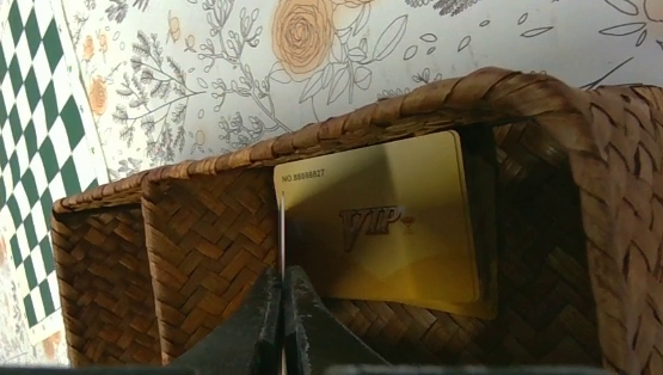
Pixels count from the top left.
Operator: For this image, determine the depth of point [307, 308]. Report lengths in millimeters.
Robot: 106 mm
Operator: Quick one: depth of point [160, 208]? Report lengths in millimeters.
Robot: 185 mm
Operator: which is deeper point [444, 34] or point [257, 29]
Robot: Point [257, 29]
Operator: distance camera point [320, 256]
Report lengths in millimeters.
Robot: 204 mm
Operator: Camera distance of point [474, 300]? Report lengths in millimeters.
Robot: 163 mm
Operator: Give me the range from the camera to point [626, 170]. Report lengths in millimeters.
Robot: 97 mm
